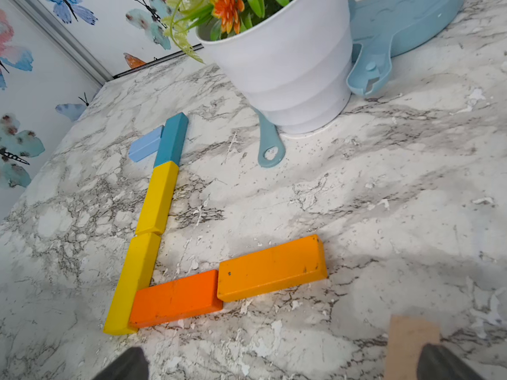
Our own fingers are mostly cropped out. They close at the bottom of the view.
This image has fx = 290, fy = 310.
How far must the fingertips go to be at the yellow block at (154, 203)?
Answer:
27.7 centimetres.
